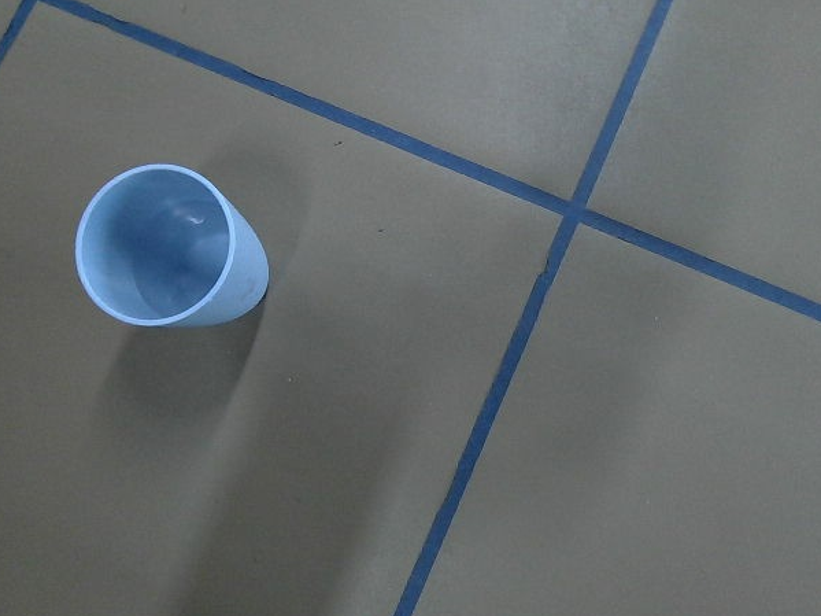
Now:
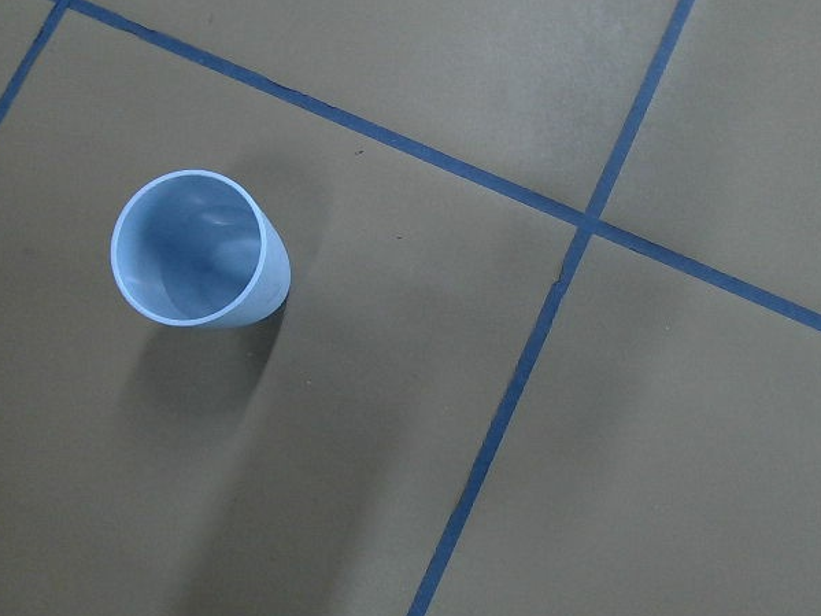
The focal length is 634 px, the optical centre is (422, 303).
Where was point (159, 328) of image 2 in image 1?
[131, 328]
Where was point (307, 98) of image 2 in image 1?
[283, 88]
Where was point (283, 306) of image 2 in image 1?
[261, 303]
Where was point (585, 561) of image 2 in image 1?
[575, 559]
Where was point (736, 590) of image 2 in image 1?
[731, 586]
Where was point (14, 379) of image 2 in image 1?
out of view
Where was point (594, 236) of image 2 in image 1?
[580, 225]
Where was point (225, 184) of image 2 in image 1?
[193, 179]
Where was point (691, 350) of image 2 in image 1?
[682, 341]
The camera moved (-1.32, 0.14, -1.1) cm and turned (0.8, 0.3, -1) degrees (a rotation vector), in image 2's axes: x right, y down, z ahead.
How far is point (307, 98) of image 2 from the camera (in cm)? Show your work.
In image 1: (283, 88)
Lens distortion: small
Without the rotation = (283, 88) rotated by (-0.8, -0.3, 1) degrees = (284, 95)
Shift in x = 284 − 307 = -23 px
Pixels from centre = 284 − 422 = -138 px
Depth = (focal length × move right − pixels from centre × move ahead) ÷ shift = (634 × (-1.32) − (-138) × (-1.1)) ÷ (-23) = (-836.88 − 151.8) ÷ (-23) = -988.68 ÷ (-23) = 43.0 cm
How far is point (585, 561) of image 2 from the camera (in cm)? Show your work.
In image 1: (575, 559)
Lens distortion: small
Without the rotation = (575, 559) rotated by (-0.8, -0.3, 1) degrees = (568, 572)
Shift in x = 568 − 585 = -17 px
Pixels from centre = 568 − 422 = 146 px
Depth = (focal length × move right − pixels from centre × move ahead) ÷ shift = (634 × (-1.32) − 146 × (-1.1)) ÷ (-17) = (-836.88 − (-160.6)) ÷ (-17) = -676.28 ÷ (-17) = 39.8 cm
